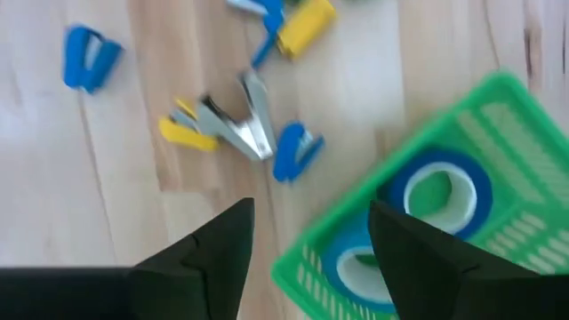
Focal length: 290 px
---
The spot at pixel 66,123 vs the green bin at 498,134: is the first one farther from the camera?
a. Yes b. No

a

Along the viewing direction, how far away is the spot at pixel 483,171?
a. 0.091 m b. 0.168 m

b

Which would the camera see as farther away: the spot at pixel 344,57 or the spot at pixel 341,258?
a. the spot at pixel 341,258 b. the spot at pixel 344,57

b

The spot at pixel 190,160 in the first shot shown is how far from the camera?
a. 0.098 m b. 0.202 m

b

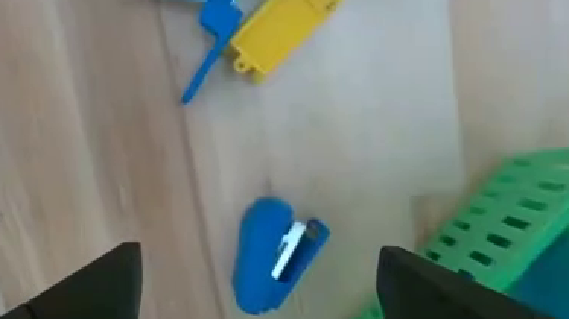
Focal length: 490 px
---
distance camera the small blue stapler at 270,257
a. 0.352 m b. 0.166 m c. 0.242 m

b

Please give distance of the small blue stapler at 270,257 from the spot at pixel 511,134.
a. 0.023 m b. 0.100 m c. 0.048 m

b

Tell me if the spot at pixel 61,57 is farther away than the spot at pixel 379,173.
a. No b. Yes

a

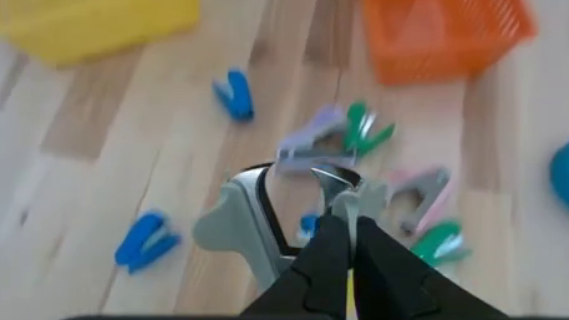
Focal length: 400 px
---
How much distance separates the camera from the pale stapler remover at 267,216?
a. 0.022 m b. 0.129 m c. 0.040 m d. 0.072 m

b

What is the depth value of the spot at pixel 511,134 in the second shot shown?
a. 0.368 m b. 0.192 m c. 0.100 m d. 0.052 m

b

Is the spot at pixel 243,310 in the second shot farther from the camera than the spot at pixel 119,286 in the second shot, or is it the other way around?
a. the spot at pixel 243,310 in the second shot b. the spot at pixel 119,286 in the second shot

a

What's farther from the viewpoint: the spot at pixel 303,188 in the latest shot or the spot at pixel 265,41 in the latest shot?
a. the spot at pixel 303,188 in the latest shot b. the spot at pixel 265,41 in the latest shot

b

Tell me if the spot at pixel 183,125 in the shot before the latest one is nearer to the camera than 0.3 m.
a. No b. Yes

b

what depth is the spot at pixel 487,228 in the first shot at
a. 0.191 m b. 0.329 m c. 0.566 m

a

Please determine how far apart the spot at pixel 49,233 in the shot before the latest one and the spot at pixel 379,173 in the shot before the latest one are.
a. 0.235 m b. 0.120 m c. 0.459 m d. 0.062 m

b

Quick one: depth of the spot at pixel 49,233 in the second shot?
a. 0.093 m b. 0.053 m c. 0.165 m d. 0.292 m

c

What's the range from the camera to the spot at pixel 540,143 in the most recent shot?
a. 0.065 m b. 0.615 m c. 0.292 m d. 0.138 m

c

